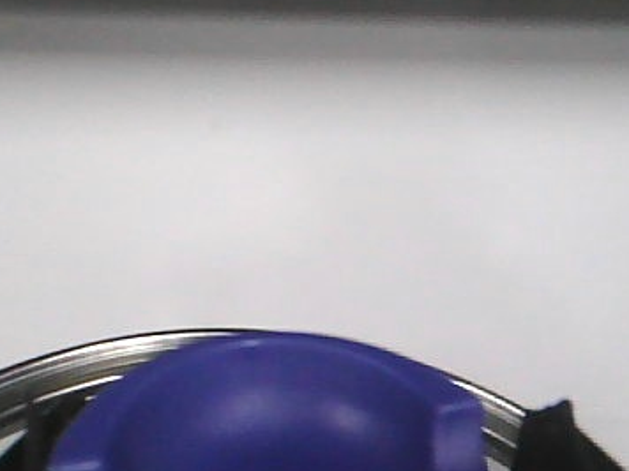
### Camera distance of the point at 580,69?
Its depth is about 15.6 in.

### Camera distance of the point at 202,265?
Its depth is about 16.3 in.

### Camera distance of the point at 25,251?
Its depth is about 15.5 in.

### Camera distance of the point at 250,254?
Its depth is about 16.3 in.

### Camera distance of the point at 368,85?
Its depth is about 15.1 in.

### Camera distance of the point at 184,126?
Its depth is about 14.9 in.

